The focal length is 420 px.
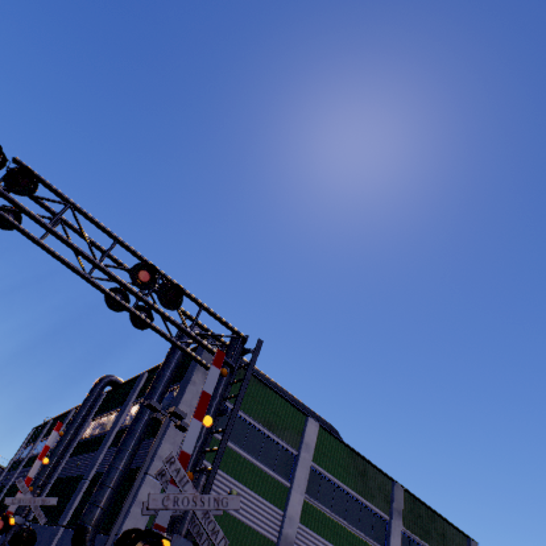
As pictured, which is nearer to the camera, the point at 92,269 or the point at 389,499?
the point at 92,269

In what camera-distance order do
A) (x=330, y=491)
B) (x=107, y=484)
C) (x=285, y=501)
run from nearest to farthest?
(x=107, y=484) < (x=285, y=501) < (x=330, y=491)

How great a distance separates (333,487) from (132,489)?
1320 cm

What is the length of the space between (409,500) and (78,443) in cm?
2367

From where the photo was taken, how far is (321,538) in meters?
23.6

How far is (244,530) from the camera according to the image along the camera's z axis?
68.0 feet

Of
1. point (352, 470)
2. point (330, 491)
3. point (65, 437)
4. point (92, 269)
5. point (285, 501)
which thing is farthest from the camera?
point (65, 437)

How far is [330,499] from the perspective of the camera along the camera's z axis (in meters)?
25.2

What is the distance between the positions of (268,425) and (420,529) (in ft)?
44.1

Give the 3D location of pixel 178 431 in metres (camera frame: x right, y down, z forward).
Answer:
(-4.70, 7.82, 20.15)

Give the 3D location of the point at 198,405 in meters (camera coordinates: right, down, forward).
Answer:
(-1.60, 2.79, 8.65)

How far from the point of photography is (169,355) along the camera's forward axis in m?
22.7

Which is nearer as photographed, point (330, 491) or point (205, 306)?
point (205, 306)

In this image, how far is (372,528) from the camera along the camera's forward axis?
26.5 m

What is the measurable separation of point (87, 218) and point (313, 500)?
69.8 ft

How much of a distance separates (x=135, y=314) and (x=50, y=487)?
2649 centimetres

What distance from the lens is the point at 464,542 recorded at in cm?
3150

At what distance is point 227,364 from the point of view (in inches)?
421

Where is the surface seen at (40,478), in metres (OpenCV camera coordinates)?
(-16.04, 14.23, 27.33)

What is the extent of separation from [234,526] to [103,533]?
611 cm

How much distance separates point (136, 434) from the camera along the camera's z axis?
772 inches

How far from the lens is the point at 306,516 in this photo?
2349 cm

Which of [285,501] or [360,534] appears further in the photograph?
[360,534]
